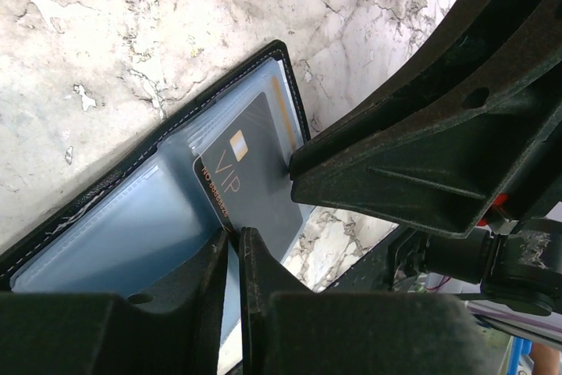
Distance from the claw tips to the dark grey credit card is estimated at 2.7 cm.
